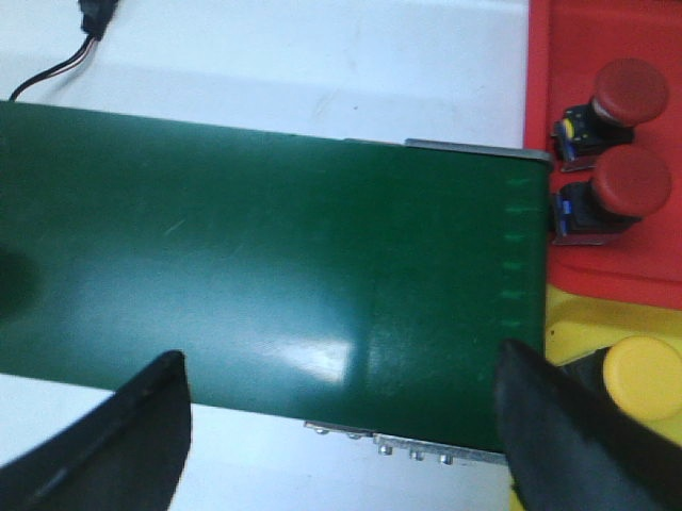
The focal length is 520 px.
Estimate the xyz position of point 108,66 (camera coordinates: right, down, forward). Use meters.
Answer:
(-0.167, -0.128, 0.384)

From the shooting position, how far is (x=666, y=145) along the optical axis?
35.2 cm

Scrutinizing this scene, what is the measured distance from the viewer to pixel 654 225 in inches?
13.34

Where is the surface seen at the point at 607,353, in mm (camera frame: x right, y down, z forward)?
(128, 52, 250)

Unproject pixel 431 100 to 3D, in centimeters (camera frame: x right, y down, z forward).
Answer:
(6.5, -10.0, 36.8)

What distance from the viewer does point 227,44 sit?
38.6 centimetres

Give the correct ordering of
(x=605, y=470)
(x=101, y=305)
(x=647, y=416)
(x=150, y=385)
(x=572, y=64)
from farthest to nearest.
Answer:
(x=572, y=64) → (x=101, y=305) → (x=647, y=416) → (x=150, y=385) → (x=605, y=470)

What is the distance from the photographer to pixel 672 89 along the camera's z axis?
36.2 centimetres

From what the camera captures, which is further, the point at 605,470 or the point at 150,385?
the point at 150,385

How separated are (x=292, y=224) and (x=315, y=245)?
0.017 metres

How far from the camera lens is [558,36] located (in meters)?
0.375

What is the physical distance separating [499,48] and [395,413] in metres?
0.269

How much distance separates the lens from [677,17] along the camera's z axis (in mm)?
376

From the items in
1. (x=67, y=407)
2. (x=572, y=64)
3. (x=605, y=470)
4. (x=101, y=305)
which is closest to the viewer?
(x=605, y=470)

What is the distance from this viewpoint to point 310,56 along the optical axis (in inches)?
14.99

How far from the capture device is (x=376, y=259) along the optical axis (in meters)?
0.266

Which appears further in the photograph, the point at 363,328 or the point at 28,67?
the point at 28,67

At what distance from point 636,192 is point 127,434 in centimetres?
26.6

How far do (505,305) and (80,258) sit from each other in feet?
0.709

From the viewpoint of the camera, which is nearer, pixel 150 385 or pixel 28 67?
pixel 150 385

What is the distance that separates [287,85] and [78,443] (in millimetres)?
330

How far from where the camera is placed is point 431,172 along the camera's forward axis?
0.910 ft

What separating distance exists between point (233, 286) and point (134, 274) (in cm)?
5.1
